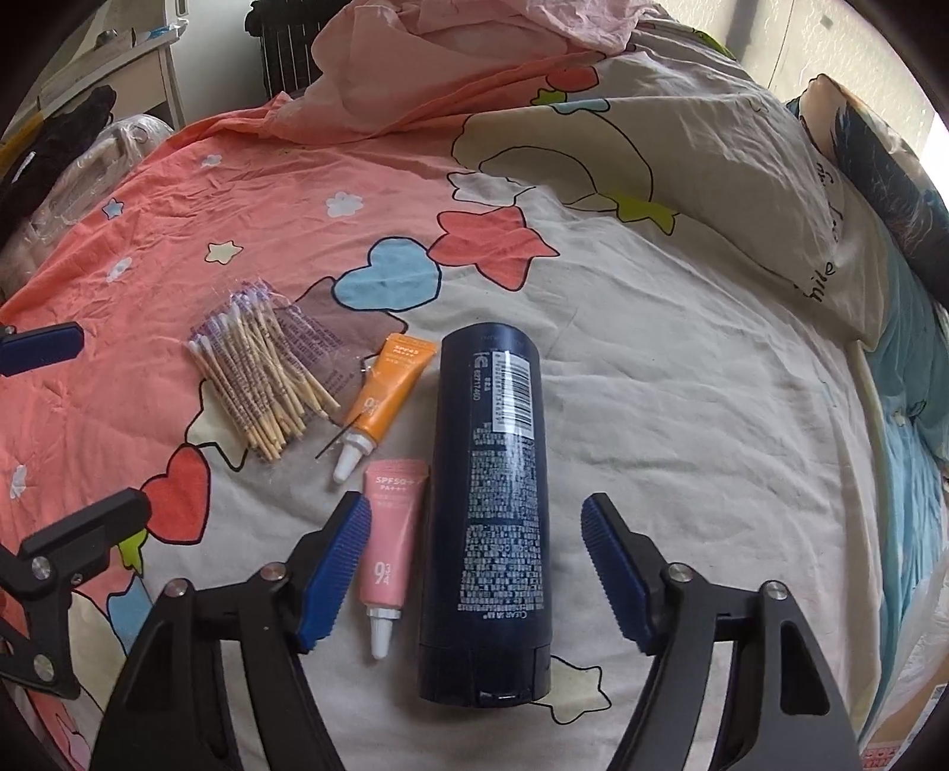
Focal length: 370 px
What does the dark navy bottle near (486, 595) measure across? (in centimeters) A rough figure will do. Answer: 4cm
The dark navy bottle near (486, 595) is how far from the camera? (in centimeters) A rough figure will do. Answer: 9cm
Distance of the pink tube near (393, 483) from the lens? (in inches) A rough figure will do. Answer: 5in
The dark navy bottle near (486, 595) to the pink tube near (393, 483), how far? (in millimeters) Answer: 56mm
